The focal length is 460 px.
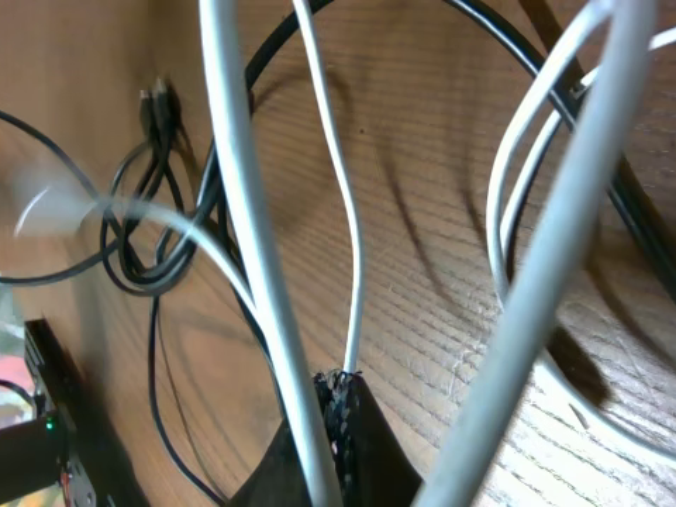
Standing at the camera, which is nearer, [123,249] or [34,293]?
[123,249]

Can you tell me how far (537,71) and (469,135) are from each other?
0.081 ft

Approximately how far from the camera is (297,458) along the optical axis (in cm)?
6.5

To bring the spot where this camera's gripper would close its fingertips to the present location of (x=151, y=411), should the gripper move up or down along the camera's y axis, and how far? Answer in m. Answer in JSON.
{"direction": "down", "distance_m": 0.080}

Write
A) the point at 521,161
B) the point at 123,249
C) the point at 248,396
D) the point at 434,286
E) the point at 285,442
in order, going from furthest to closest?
1. the point at 123,249
2. the point at 248,396
3. the point at 434,286
4. the point at 521,161
5. the point at 285,442

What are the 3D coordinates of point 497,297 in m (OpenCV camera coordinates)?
(0.045, 0.013, 0.131)

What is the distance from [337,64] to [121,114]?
21.9 cm

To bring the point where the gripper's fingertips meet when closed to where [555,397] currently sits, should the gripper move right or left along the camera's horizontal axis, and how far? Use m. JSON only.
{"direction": "right", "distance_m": 0.061}

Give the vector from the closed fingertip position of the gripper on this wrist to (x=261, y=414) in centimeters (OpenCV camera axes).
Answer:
(-3.4, 4.4, 12.8)

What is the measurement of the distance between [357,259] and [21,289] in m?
0.674

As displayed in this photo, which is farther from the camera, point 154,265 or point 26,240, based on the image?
point 26,240

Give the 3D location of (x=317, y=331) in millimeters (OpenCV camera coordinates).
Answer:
(-8, 32, 187)

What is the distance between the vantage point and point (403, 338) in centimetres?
15.7

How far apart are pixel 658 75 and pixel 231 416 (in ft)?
0.749

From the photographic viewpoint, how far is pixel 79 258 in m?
0.425

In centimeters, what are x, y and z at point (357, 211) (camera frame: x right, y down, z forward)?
(0.7, -1.5, 16.7)

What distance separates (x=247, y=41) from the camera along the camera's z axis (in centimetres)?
20.8

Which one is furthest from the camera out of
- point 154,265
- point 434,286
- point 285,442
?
point 154,265

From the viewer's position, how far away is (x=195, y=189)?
25.2 cm

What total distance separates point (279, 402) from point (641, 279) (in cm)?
15.5

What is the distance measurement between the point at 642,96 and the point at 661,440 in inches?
3.09

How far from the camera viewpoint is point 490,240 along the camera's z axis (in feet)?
0.426

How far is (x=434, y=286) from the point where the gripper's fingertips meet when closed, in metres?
0.066

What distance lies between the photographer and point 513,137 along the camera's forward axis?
0.123 m

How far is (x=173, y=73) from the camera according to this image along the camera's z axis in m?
0.261

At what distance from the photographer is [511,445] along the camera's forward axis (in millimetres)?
132

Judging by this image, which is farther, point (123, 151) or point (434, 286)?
point (123, 151)
